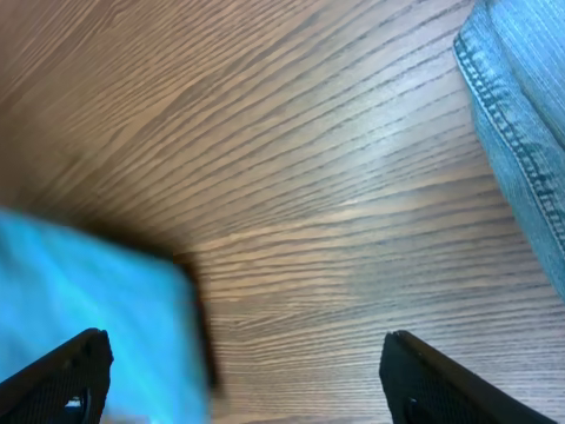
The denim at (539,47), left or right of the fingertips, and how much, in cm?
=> right 12.8
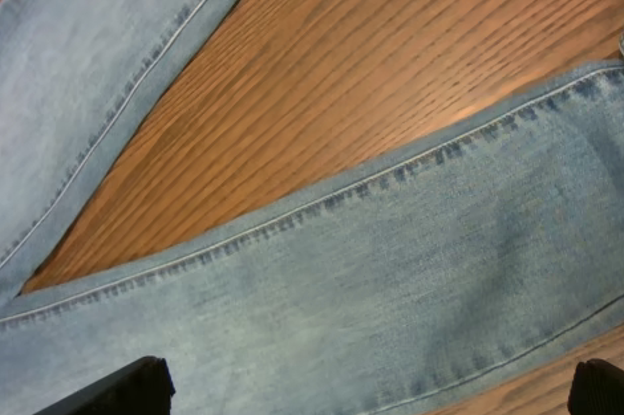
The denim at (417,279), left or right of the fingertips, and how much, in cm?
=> right 2.9
